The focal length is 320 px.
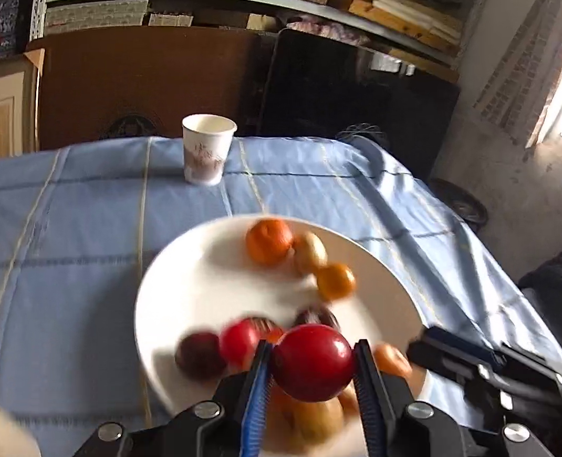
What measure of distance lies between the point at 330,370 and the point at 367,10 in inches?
54.57

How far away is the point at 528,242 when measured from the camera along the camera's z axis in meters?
1.171

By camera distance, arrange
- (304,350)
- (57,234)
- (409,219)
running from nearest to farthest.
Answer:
(304,350) < (57,234) < (409,219)

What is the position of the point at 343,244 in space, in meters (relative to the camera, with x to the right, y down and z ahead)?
(0.069, 0.018, 0.353)

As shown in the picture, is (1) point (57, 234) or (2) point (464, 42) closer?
(1) point (57, 234)

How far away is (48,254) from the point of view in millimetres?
284

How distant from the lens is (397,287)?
0.315 metres

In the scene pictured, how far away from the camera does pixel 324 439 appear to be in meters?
0.168

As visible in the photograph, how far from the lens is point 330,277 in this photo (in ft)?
0.971

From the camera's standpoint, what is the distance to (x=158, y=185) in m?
0.421

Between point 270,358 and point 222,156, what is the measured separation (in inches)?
14.26

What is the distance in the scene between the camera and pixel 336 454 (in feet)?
0.551

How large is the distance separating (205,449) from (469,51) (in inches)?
75.34

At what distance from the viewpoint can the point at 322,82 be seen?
1.173 m

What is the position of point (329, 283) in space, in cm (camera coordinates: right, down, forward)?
(4.5, 5.1, 29.6)

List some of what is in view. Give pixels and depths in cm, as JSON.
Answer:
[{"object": "paper cup", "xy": [208, 149], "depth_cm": 40.5}, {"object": "white plate", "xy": [190, 292], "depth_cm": 28.1}, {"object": "shiny red fruit", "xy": [312, 361], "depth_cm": 10.0}, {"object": "blue checked tablecloth", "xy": [53, 249], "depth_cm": 29.1}]

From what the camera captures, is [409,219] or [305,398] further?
[409,219]

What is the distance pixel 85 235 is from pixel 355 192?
0.406 m
